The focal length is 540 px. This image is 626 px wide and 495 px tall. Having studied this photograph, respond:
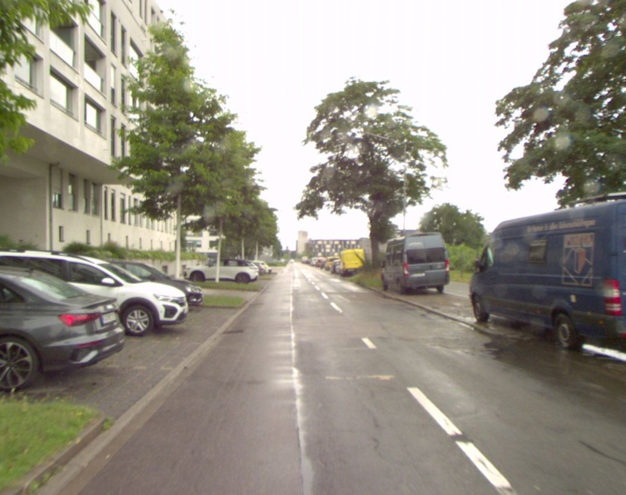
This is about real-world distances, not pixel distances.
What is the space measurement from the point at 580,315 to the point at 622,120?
19.8m

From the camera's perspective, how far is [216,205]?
60.1 ft

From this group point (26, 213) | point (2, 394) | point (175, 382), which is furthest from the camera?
point (26, 213)

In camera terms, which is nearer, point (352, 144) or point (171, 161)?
point (171, 161)

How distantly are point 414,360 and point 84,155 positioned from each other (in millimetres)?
22209

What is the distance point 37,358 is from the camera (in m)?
5.90

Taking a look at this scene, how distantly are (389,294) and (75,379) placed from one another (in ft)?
73.5

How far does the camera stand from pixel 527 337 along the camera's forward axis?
40.9 ft

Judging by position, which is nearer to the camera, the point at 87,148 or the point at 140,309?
the point at 140,309

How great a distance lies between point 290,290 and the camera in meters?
28.1

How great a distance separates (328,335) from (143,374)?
5138 mm

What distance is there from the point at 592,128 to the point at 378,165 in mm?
13071

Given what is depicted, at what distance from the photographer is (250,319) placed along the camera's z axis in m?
15.9

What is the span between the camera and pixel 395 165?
35291 millimetres

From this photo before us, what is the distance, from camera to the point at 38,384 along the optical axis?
592 centimetres

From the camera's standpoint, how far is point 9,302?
6.05 metres

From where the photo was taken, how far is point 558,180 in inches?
935

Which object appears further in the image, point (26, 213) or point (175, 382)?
point (26, 213)

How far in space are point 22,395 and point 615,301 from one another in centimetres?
838

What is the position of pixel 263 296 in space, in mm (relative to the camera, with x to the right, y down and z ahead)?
(-2459, 2339, 25122)

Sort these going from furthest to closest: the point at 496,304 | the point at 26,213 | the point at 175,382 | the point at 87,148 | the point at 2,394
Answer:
the point at 26,213, the point at 87,148, the point at 496,304, the point at 175,382, the point at 2,394

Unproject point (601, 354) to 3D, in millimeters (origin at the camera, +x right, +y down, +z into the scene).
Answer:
(5432, 2045, 10431)

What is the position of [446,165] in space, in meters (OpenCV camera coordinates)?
(8.25, -5.08, 34.53)
